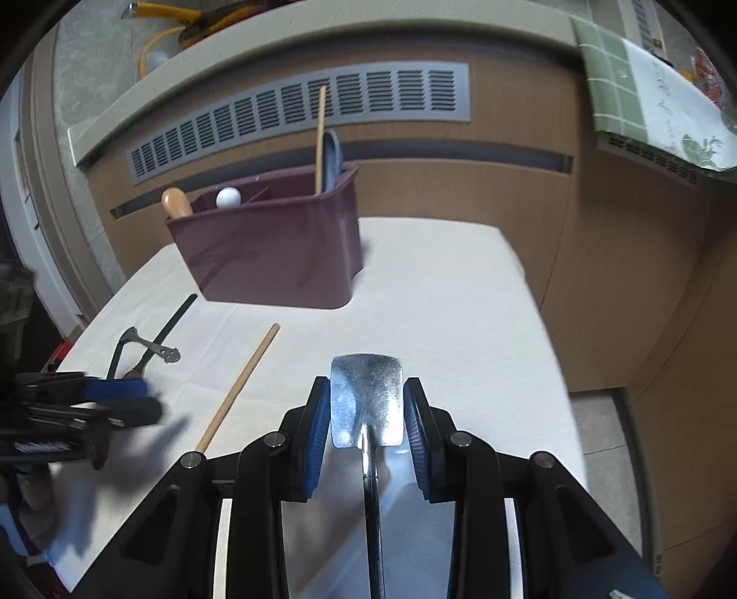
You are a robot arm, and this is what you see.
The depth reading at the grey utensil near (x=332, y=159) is 8.7 inches.
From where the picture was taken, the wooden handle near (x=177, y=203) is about 9.0 inches away.
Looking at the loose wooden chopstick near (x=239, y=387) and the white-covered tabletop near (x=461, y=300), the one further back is the white-covered tabletop.
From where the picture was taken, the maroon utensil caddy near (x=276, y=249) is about 8.4 inches away.
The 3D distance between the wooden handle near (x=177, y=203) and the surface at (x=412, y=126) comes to 11.2 inches.
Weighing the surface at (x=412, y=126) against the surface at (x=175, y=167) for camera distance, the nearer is the surface at (x=412, y=126).
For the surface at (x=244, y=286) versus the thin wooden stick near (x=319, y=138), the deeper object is the surface at (x=244, y=286).
